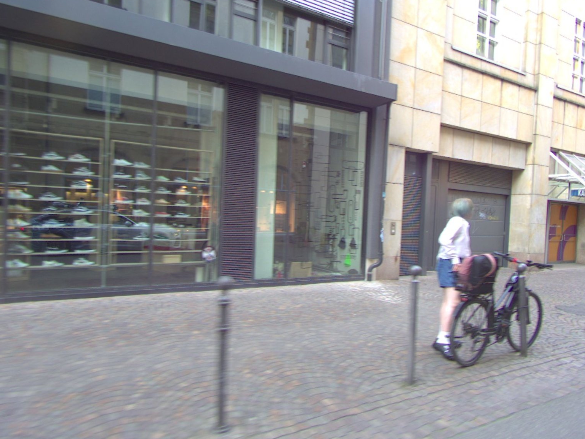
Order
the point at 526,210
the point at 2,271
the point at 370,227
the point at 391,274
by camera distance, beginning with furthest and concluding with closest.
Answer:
the point at 526,210 → the point at 391,274 → the point at 370,227 → the point at 2,271

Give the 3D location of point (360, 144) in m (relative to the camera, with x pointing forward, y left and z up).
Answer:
(8.93, -1.58, 1.69)

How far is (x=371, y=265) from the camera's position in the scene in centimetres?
892

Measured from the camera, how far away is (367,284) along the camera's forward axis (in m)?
8.14

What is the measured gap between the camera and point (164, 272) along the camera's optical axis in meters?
6.68

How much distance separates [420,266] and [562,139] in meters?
13.0

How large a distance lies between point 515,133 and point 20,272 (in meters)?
13.3

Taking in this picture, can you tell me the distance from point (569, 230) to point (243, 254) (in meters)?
14.8

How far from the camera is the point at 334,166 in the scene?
980cm

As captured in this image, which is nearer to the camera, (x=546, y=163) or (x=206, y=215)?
(x=206, y=215)

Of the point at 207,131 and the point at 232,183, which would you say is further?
the point at 207,131

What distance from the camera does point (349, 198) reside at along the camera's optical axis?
30.1 ft

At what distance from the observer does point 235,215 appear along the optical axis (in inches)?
280

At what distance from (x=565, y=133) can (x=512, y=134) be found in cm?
312

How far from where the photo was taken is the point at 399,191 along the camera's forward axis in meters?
9.31

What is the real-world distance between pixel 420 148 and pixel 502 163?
3.87 metres

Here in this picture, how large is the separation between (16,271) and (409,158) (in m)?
9.04

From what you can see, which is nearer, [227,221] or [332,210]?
[227,221]

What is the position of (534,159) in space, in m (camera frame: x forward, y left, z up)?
(12.32, -7.57, 1.80)

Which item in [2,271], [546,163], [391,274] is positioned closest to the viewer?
[2,271]

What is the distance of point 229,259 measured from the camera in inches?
277

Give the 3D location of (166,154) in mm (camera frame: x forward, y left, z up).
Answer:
(13200, 4476, 2199)

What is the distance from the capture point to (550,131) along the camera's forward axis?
1299 cm
